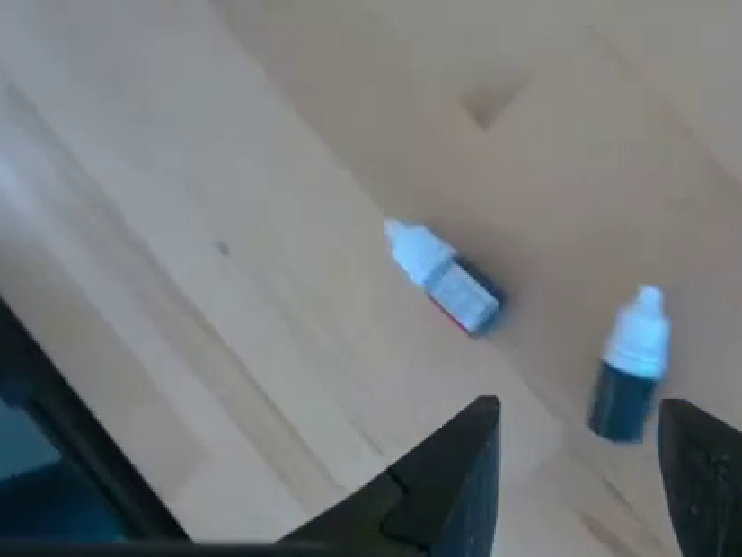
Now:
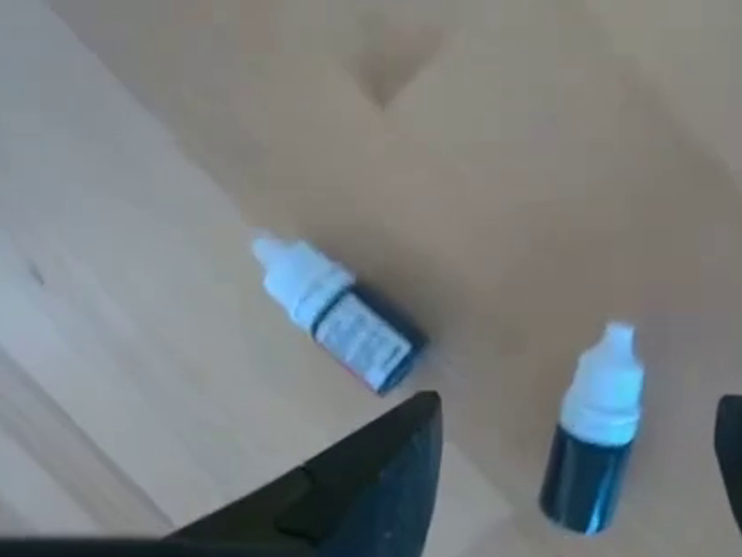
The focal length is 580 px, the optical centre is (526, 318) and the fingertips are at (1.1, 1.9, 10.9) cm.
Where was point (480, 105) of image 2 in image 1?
[554, 130]
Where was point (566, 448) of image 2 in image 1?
[608, 378]
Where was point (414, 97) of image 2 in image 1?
[506, 125]
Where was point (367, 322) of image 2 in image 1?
[467, 284]
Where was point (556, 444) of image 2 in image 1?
[600, 375]
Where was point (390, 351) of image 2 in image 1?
[483, 305]
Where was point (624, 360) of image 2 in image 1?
[653, 315]
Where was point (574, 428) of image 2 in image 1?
[614, 363]
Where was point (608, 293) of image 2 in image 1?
[643, 265]
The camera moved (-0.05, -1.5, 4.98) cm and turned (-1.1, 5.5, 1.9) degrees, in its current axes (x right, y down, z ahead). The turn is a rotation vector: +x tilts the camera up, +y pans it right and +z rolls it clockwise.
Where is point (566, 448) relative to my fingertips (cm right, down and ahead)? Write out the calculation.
In image 1: (608, 378)
Lens distortion: small
With the camera's turn undone = (608, 378) rotated by (1.1, -5.5, -1.9) degrees = (553, 364)
Disparity in y = 364 - 448 = -84 px
Pixels from centre = 364 - 318 = 46 px
Depth = (focal length * move down - pixels from centre * move ahead) / disparity = (580 * (-1.5) - 46 * 4.98) / (-84) = (-870 - 229.08) / (-84) = -1099.08 / (-84) = 13.1 cm
Right of the camera = (x - centre x) * depth / focal length = (566 - 526) * 13.1 / 580 = 0.9 cm
Down from the camera = (y - centre y) * depth / focal length = (448 - 318) * 13.1 / 580 = 2.9 cm
Offset = (right, down, depth) - fingertips = (0.9, 2.9, 13.1) - (1.1, 1.9, 10.9) = (-0.2, 1.0, 2.2) cm
Between the fingers? no
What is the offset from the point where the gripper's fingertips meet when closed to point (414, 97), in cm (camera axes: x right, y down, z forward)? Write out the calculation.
In image 1: (506, 125)
Lens distortion: small
With the camera's turn undone = (506, 125) rotated by (1.1, -5.5, -1.9) degrees = (443, 113)
Disparity in x = 443 - 414 = 29 px
Pixels from centre = 443 - 526 = -83 px
Depth = (focal length * move right - pixels from centre * move ahead) / disparity = (580 * (-0.05) - (-83) * 4.98) / 29 = (-29 - (-413.34)) / 29 = 384.34 / 29 = 13.3 cm
Right of the camera = (x - centre x) * depth / focal length = (414 - 526) * 13.3 / 580 = -2.6 cm
Down from the camera = (y - centre y) * depth / focal length = (97 - 318) * 13.3 / 580 = -5.1 cm
Offset = (right, down, depth) - fingertips = (-2.6, -5.1, 13.3) - (1.1, 1.9, 10.9) = (-3.7, -7.0, 2.4) cm
Between the fingers? no
